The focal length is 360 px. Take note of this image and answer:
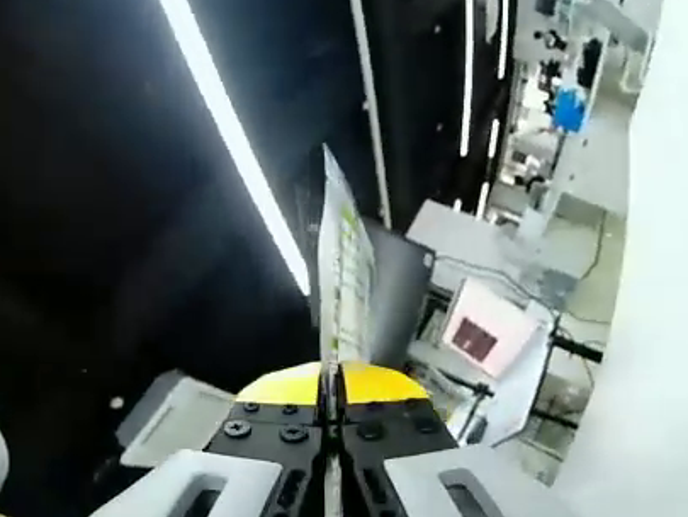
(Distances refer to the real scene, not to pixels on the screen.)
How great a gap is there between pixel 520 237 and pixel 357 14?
9.334ft

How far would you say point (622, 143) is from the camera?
1.939 meters

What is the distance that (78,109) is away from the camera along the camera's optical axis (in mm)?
1396

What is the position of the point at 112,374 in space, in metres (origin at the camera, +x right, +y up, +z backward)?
(-1.658, -0.917, -2.156)

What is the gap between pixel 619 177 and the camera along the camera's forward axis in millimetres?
2178

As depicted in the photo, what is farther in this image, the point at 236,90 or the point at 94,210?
the point at 236,90

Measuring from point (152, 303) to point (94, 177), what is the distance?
99.2 cm

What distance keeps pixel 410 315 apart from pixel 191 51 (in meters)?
1.505

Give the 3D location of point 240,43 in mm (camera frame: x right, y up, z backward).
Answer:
(-656, 1339, -1912)

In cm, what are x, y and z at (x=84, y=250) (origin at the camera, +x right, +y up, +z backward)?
(-152.7, -1.0, -173.3)

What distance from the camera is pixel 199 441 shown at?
2831mm

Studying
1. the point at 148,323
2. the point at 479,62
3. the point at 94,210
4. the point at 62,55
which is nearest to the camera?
the point at 62,55

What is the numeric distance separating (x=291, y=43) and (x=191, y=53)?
1.048 meters

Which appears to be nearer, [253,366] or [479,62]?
[253,366]

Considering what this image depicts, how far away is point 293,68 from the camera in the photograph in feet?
7.661

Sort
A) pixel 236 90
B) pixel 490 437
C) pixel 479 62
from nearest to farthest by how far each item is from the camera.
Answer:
1. pixel 490 437
2. pixel 236 90
3. pixel 479 62

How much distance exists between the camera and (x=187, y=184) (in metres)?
2.150

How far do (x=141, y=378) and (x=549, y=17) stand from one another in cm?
632.8

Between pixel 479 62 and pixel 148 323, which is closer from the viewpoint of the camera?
pixel 148 323

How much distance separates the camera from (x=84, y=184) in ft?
5.238

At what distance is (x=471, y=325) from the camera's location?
2.982 feet

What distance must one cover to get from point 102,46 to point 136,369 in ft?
7.297

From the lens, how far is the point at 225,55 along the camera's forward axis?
187.8 centimetres
